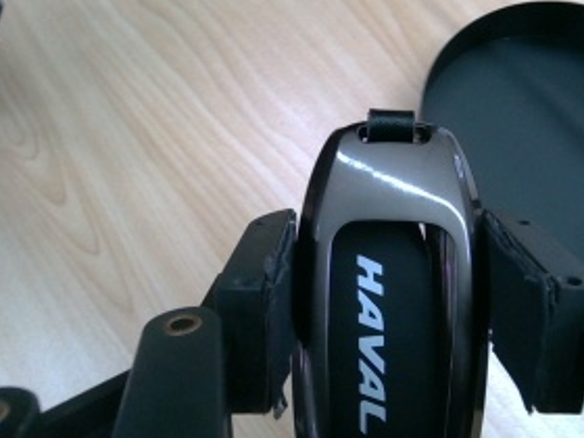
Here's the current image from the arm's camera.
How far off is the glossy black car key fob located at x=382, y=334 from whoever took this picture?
8.6 cm
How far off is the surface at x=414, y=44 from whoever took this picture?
28.3 cm
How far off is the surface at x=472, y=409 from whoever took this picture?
8.3 cm
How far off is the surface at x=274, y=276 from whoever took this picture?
7.8 cm
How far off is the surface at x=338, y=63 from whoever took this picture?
28.6 cm
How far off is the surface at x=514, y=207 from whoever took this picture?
24.2 cm
